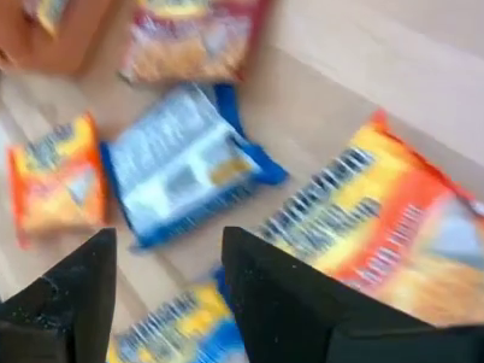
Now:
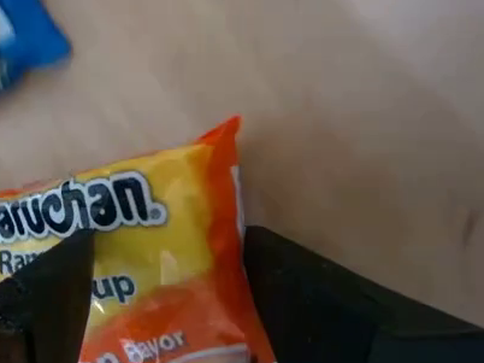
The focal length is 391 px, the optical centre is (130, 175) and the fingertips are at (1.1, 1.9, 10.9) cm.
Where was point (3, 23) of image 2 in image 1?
[254, 164]
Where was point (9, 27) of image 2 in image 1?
[257, 165]
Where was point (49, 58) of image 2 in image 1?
[279, 179]
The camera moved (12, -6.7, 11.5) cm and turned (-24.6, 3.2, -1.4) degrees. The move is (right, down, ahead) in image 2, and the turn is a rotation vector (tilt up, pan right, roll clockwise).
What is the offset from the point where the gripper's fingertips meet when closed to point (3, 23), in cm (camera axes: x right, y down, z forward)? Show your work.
Match in image 1: (254, 164)
Lens distortion: small
Corrected for the turn = (254, 164) rotated by (24.6, -3.2, 1.4) degrees = (245, -12)
Parallax in x = 245 - 3 = 242 px
Pixels from centre = 245 - 130 = 115 px
Depth = (focal length * move right - pixels from centre * move ahead) / parallax = (391 * 12 - 115 * 11.5) / 242 = (4692 - 1322.5) / 242 = 3369.5 / 242 = 13.9 cm
Right of the camera = (x - centre x) * depth / focal length = (3 - 130) * 13.9 / 391 = -4.5 cm
Down from the camera = (y - centre y) * depth / focal length = (23 - 175) * 13.9 / 391 = -5.4 cm
From the fingertips = (right, down, depth) - fingertips = (-4.5, -5.4, 13.9) - (1.1, 1.9, 10.9) = (-5.6, -7.3, 3.0) cm
Between the fingers? no
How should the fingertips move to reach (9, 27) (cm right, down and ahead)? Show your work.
Match in image 1: (257, 165)
Lens distortion: small
Corrected for the turn = (257, 165) rotated by (24.6, -3.2, 1.4) degrees = (248, -11)
Parallax in x = 248 - 9 = 239 px
Pixels from centre = 248 - 130 = 118 px
Depth = (focal length * move right - pixels from centre * move ahead) / parallax = (391 * 12 - 118 * 11.5) / 239 = (4692 - 1357) / 239 = 3335 / 239 = 14.0 cm
Right of the camera = (x - centre x) * depth / focal length = (9 - 130) * 14.0 / 391 = -4.3 cm
Down from the camera = (y - centre y) * depth / focal length = (27 - 175) * 14.0 / 391 = -5.3 cm
From the fingertips = (right, down, depth) - fingertips = (-4.3, -5.3, 14.0) - (1.1, 1.9, 10.9) = (-5.4, -7.2, 3.1) cm
Between the fingers? no
